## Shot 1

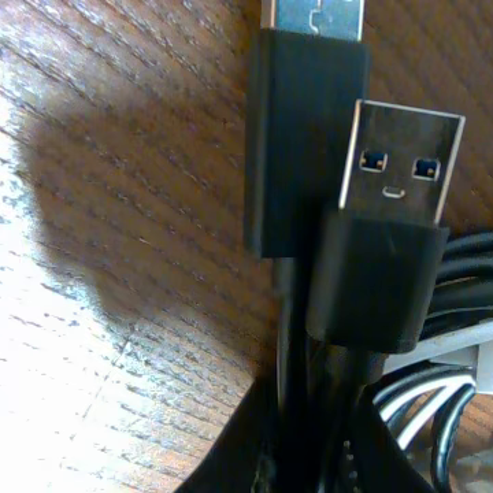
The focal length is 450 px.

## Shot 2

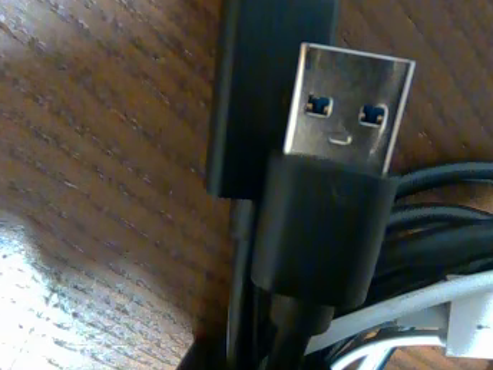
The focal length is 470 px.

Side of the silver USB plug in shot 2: right.
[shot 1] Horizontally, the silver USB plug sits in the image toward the right.
